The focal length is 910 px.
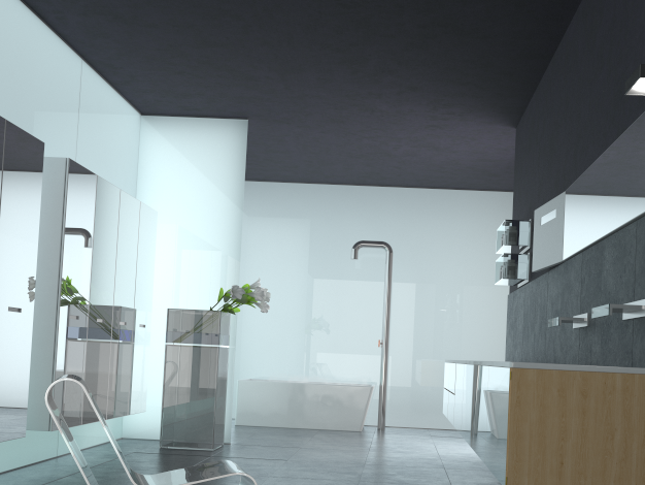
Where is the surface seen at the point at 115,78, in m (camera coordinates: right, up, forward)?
(-2.11, 1.66, 9.63)

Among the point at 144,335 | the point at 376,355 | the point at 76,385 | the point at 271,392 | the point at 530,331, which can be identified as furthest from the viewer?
the point at 376,355

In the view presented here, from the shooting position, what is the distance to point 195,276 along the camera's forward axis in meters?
10.7

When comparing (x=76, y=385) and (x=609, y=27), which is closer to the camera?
(x=609, y=27)

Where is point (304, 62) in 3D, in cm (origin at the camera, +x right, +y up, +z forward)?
(-16, 167, 871)

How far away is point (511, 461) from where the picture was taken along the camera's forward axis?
3.91 m

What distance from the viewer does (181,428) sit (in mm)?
9687

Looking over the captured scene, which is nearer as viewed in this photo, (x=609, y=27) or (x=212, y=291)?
(x=609, y=27)

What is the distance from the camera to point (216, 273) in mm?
10674

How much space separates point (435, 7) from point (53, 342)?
402 centimetres

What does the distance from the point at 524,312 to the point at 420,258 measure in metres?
5.54

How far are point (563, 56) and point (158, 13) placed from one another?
3.34m

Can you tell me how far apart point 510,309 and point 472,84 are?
255 centimetres

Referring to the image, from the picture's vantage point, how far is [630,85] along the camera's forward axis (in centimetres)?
435

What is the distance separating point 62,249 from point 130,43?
2117 millimetres

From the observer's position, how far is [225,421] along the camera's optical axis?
411 inches

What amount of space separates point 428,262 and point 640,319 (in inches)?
385

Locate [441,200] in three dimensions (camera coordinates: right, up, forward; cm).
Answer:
(188, 66, 1443)

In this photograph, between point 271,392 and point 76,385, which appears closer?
point 76,385

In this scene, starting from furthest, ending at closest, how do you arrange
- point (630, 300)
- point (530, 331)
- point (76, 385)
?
1. point (530, 331)
2. point (76, 385)
3. point (630, 300)

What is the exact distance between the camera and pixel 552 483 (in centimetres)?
388

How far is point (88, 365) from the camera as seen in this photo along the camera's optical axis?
8.16m

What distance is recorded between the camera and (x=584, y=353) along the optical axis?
5.87 m
